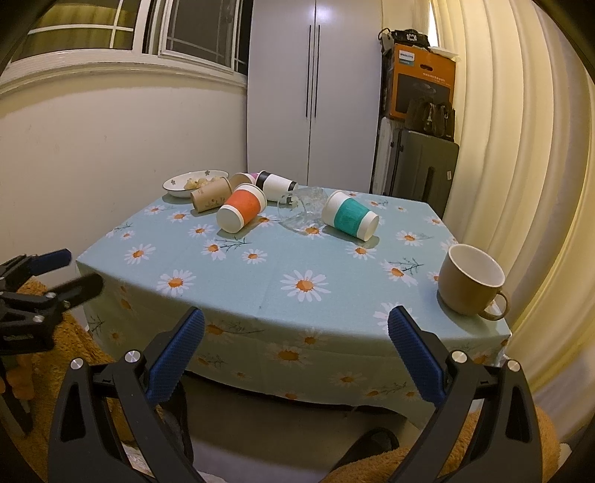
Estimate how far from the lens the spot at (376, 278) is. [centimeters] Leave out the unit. 31.9
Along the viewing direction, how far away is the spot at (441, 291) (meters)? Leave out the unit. 0.268
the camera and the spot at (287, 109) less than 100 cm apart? no
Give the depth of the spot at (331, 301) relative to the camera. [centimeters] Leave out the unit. 27.9
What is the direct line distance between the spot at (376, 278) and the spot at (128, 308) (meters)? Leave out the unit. 0.418
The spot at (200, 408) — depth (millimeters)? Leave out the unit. 476
